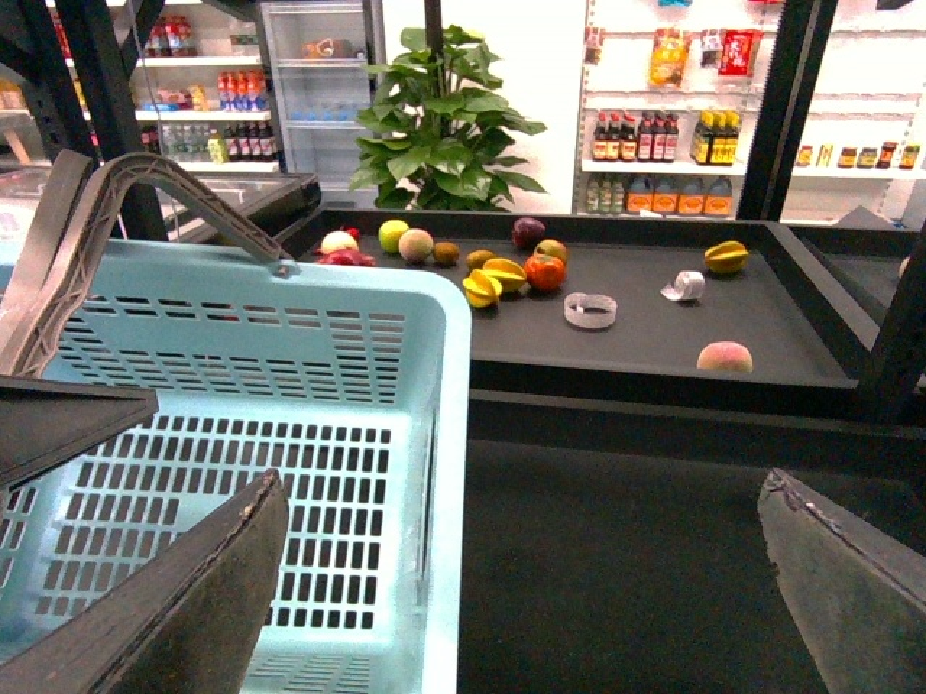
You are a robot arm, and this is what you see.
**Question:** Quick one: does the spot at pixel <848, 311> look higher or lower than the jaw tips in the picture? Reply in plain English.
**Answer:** The spot at pixel <848, 311> is higher in the picture.

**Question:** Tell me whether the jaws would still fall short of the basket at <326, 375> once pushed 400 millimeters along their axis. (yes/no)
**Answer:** no

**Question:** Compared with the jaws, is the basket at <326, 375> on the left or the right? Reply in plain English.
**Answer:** The basket at <326, 375> lies to the gripper's left.

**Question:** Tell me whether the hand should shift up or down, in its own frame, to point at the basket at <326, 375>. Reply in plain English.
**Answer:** Shift down.

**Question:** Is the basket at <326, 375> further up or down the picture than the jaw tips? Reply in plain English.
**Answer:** In the picture, the basket at <326, 375> appears further up.

